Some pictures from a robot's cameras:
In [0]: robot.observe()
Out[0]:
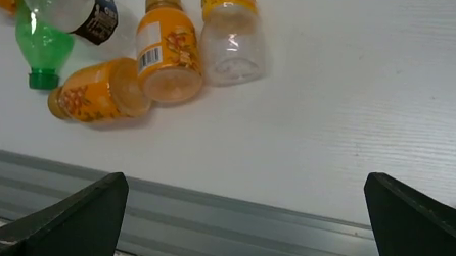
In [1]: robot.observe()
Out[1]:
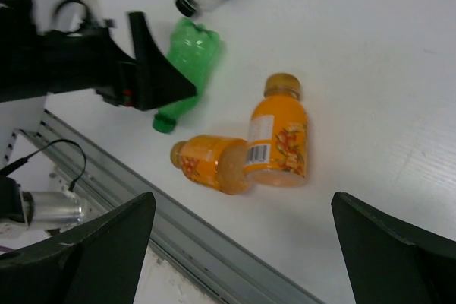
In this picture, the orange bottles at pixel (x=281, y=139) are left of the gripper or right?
right

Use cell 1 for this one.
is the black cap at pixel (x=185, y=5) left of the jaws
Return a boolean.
True

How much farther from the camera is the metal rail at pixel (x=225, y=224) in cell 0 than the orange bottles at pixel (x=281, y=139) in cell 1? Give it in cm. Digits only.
12.0

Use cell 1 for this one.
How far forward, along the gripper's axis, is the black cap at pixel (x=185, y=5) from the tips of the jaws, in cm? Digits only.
35.6

